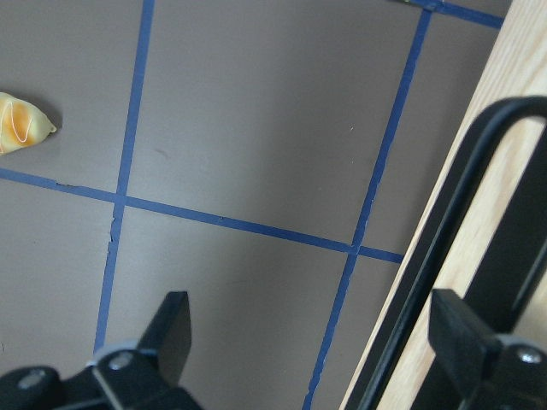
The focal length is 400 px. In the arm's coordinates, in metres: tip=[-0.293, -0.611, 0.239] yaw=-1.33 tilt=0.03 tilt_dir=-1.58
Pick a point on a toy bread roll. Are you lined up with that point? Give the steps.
Toy bread roll: pixel (26, 125)
Spot straight below the gripper: (289, 190)
Offset right in the image ≈ -0.230 m
Offset up in the image ≈ 0.068 m
Image right, in the arm's axes = (cos(yaw), sin(yaw)) = (cos(-1.33), sin(-1.33)) = (0.238, -0.971)
Image up, in the arm's axes = (-sin(yaw), cos(yaw)) = (0.971, 0.238)
Move = offset right × image right + offset up × image up = -0.230 × (0.238, -0.971) + 0.068 × (0.971, 0.238) = (0.011, 0.240) m
New position = tip + move = (-0.293, -0.611) + (0.011, 0.240) = (-0.282, -0.371) m
Length of the move = √(0.011² + 0.240²) = 0.240 m
Lined up (within 0.02 m)? 0.240 ≥ 0.02, so no
